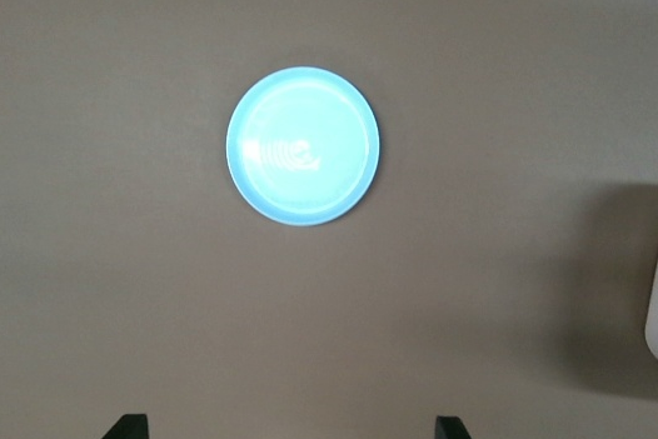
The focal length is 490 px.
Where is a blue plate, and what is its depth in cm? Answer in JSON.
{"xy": [302, 136], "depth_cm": 58.7}
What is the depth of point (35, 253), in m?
0.656
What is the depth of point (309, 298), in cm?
62.0
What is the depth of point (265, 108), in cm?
58.7
